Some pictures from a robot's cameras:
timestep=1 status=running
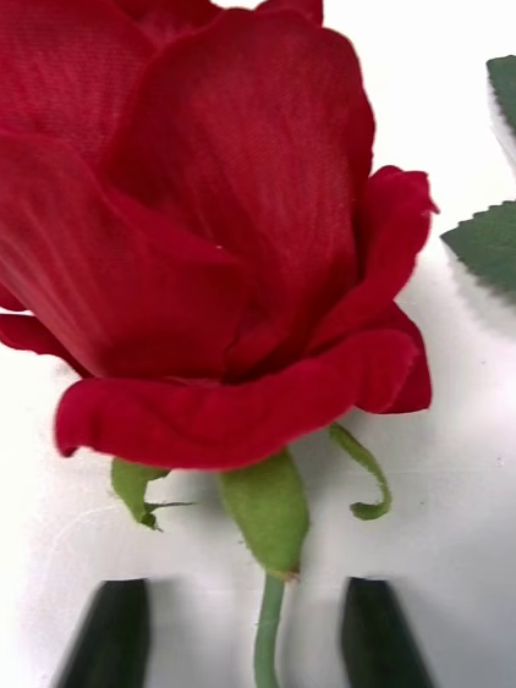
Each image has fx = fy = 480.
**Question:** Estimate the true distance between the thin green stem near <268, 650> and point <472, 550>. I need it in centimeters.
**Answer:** 5.1

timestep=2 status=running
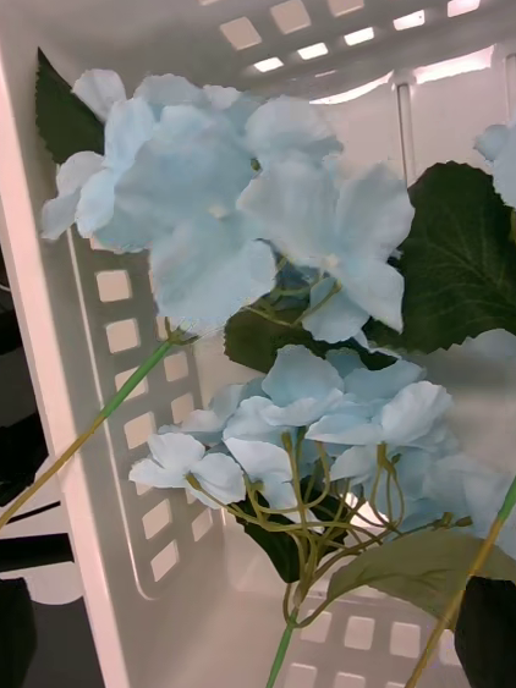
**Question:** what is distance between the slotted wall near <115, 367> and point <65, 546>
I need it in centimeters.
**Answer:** 55.2

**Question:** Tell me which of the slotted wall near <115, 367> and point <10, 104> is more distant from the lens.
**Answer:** slotted wall near <115, 367>

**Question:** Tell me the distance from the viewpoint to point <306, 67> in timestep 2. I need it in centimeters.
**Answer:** 24.5

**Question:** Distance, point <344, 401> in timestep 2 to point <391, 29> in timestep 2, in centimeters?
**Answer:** 17.8

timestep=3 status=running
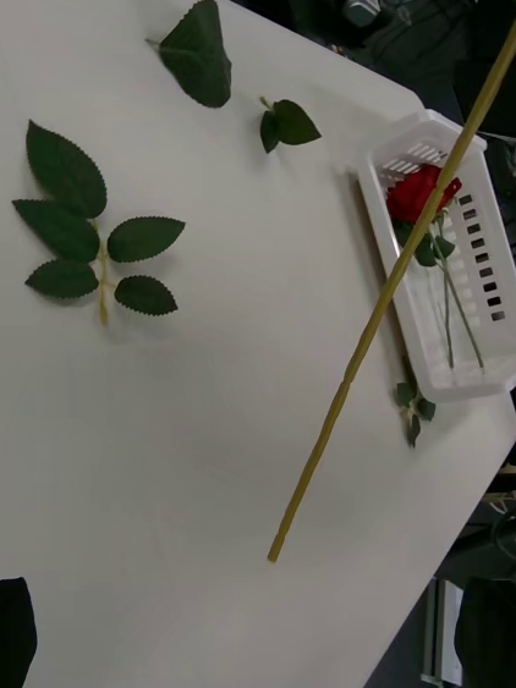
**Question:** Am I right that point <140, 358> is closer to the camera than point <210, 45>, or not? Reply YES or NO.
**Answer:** YES

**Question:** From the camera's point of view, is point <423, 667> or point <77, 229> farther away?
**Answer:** point <423, 667>

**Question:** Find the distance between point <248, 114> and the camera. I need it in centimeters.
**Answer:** 52.5

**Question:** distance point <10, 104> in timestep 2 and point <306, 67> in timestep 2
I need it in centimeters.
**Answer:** 14.2

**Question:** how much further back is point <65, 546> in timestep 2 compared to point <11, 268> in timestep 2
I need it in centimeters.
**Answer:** 45.6

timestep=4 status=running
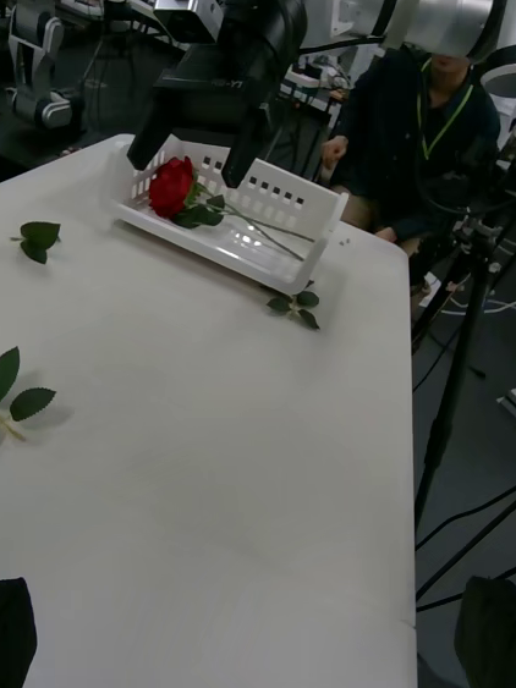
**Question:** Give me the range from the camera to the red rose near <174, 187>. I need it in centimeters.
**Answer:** 81.5

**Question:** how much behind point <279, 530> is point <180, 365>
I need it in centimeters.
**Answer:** 13.1

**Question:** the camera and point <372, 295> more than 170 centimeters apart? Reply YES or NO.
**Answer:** NO

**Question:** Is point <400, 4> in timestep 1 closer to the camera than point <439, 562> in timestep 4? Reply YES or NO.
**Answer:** YES

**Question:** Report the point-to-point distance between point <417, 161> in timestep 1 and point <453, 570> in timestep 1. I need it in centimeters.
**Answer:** 10.2

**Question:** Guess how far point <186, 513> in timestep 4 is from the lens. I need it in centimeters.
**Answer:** 43.6

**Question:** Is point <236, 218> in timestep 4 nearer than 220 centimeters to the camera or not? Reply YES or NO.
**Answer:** YES

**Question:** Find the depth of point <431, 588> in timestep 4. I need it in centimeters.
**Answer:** 134.9

